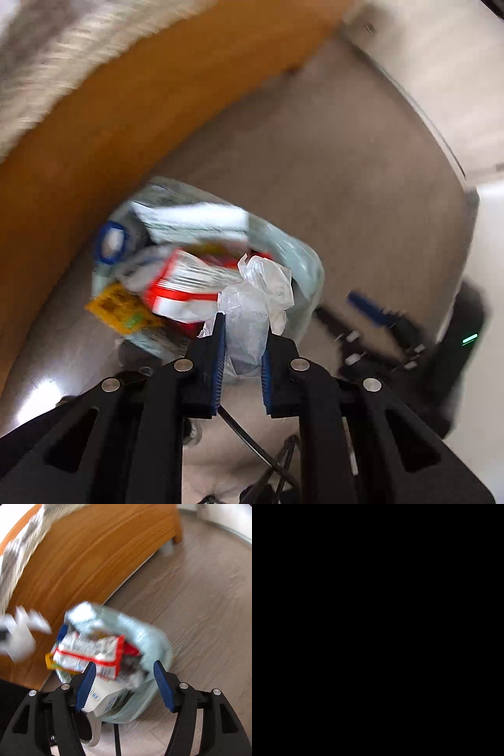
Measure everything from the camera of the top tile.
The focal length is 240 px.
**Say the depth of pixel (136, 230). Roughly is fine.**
Depth: 265 millimetres.

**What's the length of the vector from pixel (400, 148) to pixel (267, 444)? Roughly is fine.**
It comes to 1055 millimetres.

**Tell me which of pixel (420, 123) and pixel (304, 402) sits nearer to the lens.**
Pixel (304, 402) is nearer the lens.

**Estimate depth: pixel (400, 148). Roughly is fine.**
That's 684 millimetres.

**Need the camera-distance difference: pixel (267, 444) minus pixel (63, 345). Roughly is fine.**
by 145 millimetres

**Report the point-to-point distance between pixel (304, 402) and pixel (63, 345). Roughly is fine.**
Somewhere around 544 millimetres.

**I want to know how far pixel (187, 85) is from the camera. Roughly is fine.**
Around 237 millimetres.

